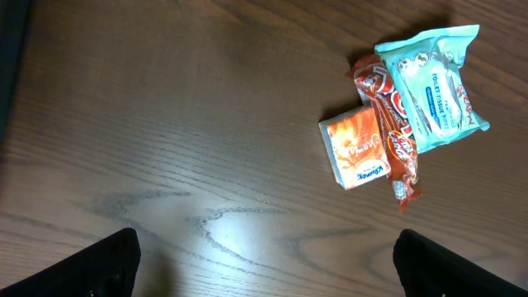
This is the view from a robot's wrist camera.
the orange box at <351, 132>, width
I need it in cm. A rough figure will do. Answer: 5 centimetres
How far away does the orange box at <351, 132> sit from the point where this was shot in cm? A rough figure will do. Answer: 26 centimetres
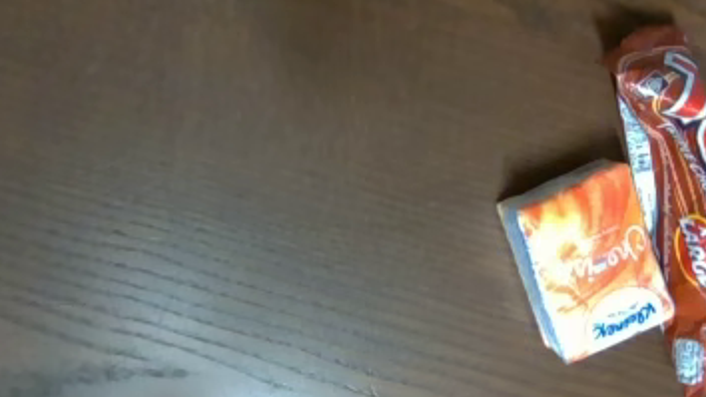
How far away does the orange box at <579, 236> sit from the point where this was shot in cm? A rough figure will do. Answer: 26 centimetres
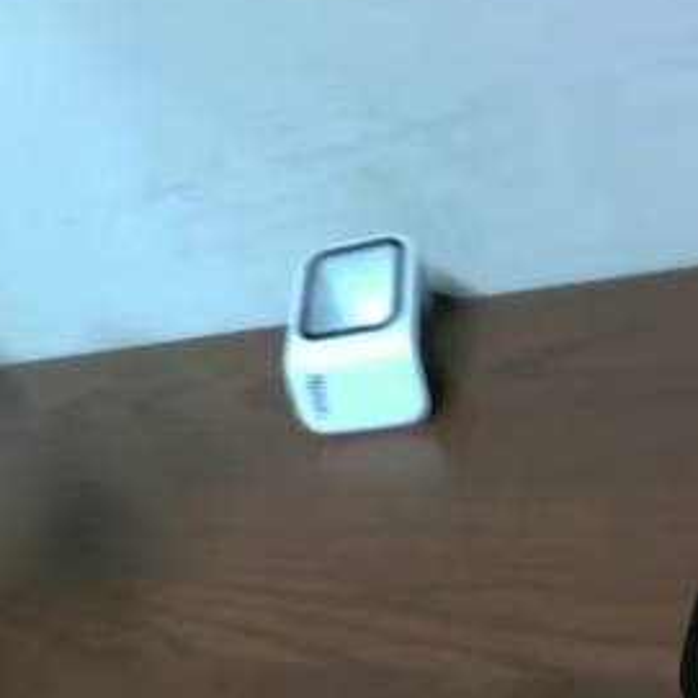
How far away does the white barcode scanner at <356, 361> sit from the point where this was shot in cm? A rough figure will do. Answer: 51 centimetres
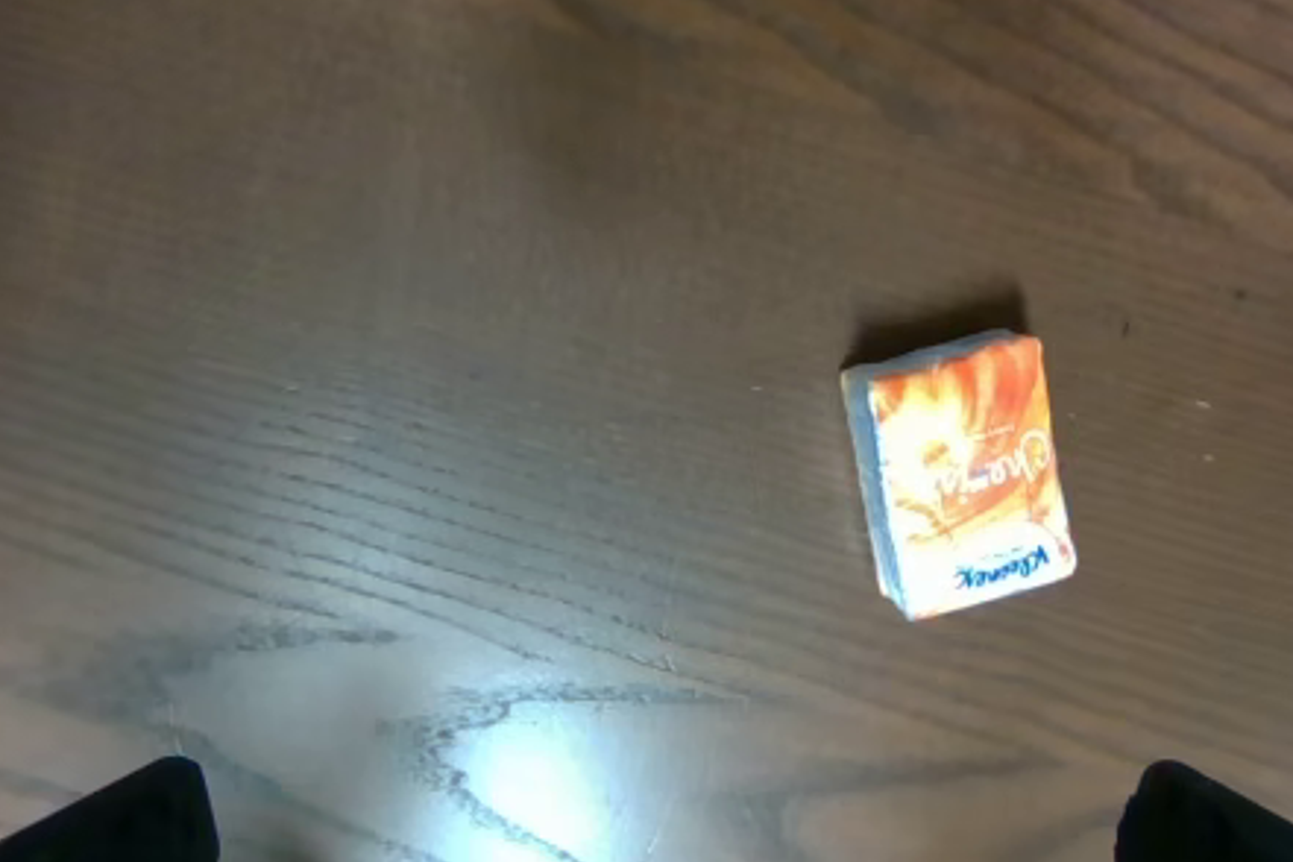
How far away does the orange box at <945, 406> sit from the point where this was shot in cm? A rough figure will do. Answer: 26 centimetres
